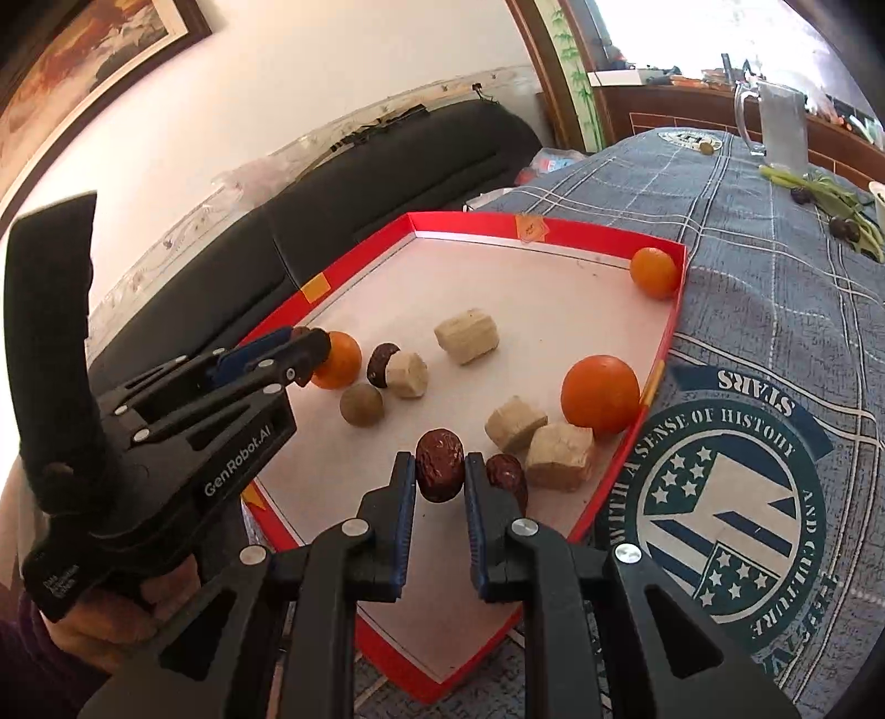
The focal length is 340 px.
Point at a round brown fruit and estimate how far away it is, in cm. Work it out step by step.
Location: (360, 405)
Edge pixels: (339, 405), (383, 405)
Size in the image = 383 − 339 = 44 px
Real size ≈ 2.2 cm
Depth = focal length × real size / size in the image = 340 × 2.2 / 44 = 17.0 cm
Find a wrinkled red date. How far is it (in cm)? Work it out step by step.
Location: (437, 453)
Edge pixels: (439, 428), (441, 502)
Size in the image = √((441 − 439)² + (502 − 428)²) = 74 px
Real size ≈ 2.7 cm
Depth = focal length × real size / size in the image = 340 × 2.7 / 74 = 12.4 cm
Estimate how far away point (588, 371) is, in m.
0.12
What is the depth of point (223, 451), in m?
0.08
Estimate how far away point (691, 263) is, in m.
0.18
